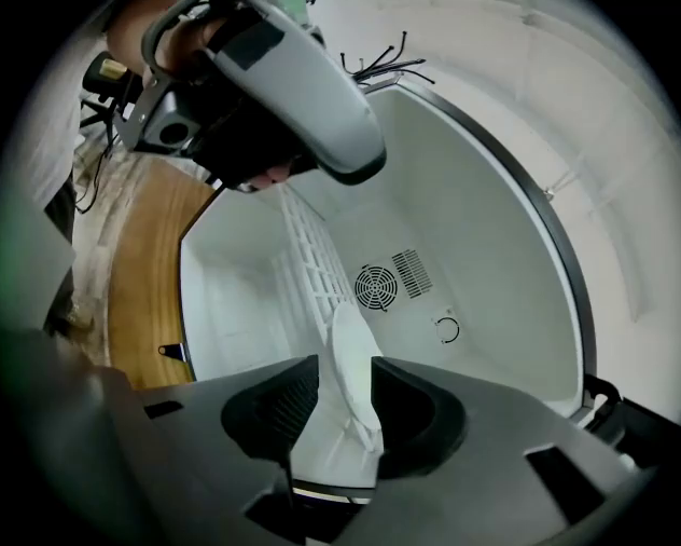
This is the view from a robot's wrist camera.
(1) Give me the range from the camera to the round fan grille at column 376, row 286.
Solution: It's about 0.307 m away.
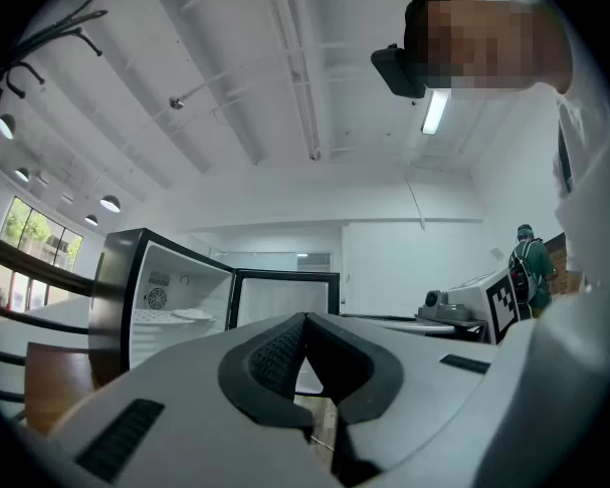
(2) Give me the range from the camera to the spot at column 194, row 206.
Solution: It's about 3.181 m away.
